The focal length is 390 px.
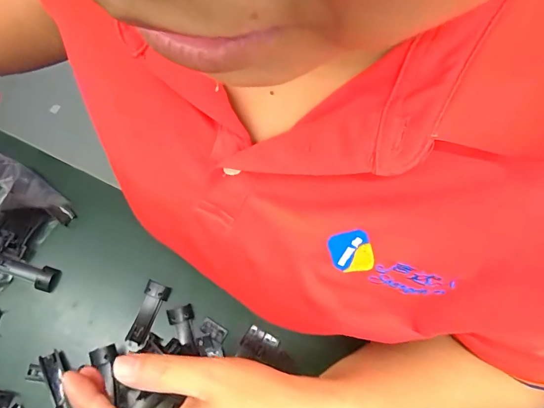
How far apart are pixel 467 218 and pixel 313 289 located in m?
0.102

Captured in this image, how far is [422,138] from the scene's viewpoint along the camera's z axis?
168 mm

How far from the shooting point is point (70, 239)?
403 mm

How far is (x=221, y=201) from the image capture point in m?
0.254

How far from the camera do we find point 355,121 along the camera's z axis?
0.184m

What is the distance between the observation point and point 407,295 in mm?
230

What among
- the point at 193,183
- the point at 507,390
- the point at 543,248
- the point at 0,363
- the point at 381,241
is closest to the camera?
the point at 543,248

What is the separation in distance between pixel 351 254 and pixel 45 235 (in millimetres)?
339

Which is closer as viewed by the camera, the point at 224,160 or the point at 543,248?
the point at 543,248

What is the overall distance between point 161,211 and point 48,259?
7.54 inches

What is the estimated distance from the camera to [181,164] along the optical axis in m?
0.261

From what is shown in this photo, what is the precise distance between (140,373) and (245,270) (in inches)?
3.61

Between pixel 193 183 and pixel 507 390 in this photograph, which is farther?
pixel 507 390

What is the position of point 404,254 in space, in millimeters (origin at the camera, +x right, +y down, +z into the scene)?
(68, 26, 208)

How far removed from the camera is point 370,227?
8.32 inches

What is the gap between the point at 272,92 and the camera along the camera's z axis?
0.214 metres

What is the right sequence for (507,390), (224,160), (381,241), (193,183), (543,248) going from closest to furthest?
(543,248)
(381,241)
(224,160)
(193,183)
(507,390)

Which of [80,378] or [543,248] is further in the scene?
[80,378]

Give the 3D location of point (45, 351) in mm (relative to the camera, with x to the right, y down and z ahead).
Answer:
(-219, 143, 357)

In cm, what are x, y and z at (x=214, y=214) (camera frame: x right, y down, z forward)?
(-4.0, 0.7, 26.2)

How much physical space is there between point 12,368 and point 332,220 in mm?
343

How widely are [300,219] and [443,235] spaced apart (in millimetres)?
75

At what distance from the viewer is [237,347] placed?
1.229 feet
